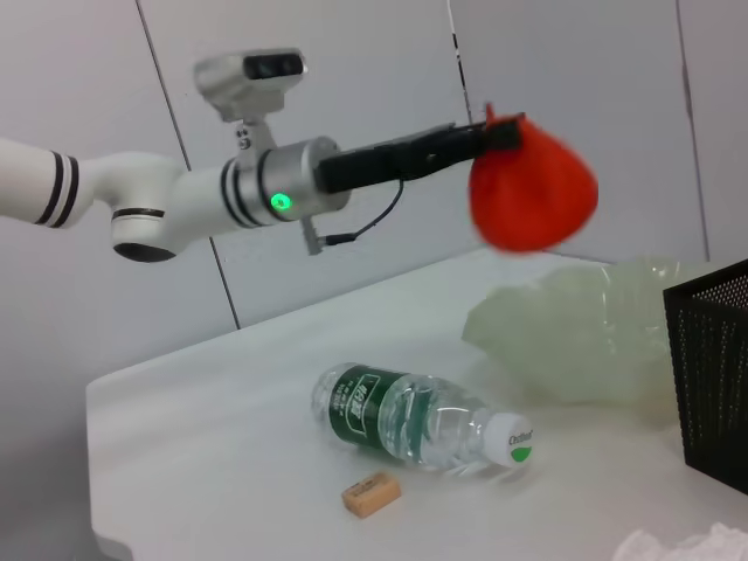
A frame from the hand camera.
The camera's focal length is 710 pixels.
The bottle is how far from the camera in m? Tell me briefly.
It's about 0.464 m away.

Determine the physical width of the bottle. [m] Tell me briefly.
I'd estimate 0.059 m.

What's the biggest dimension of the tan eraser in m? Tell me briefly.
That's around 0.035 m.

What's the cap seen at [507, 433]'s width in m? Tell me briefly.
Looks like 0.030 m.

